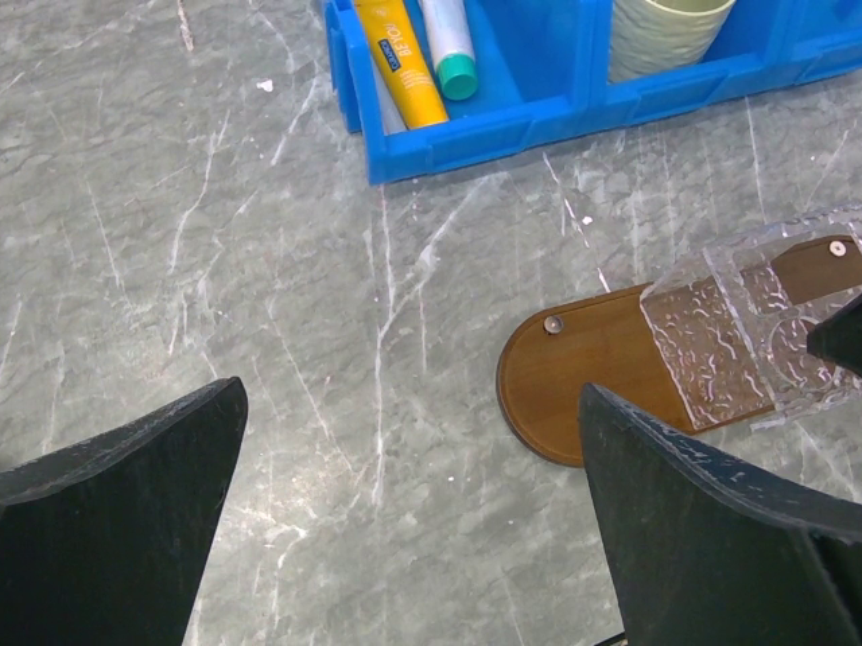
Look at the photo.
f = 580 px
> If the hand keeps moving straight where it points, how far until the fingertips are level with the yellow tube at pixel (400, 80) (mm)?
318 mm
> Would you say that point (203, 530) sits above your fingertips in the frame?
No
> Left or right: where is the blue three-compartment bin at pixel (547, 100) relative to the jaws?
Right
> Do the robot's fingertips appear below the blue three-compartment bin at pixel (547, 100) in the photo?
Yes
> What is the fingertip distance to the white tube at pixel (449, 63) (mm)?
340 mm
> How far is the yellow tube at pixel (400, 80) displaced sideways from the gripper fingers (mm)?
21 mm left
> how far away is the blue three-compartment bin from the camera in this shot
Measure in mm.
385 mm
